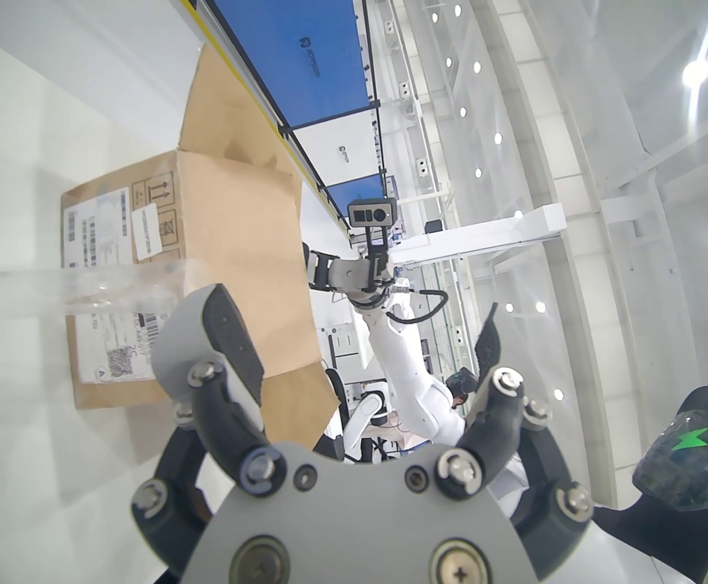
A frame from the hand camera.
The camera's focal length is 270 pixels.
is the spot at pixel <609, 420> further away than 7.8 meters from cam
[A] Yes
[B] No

B

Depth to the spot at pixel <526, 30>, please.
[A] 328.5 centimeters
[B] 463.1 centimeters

B

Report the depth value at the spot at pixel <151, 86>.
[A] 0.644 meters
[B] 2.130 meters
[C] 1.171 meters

C

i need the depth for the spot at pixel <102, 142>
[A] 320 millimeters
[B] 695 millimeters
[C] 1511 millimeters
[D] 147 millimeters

A

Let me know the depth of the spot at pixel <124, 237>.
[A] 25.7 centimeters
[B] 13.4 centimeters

A

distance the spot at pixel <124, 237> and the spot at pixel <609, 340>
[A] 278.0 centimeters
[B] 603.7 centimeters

B

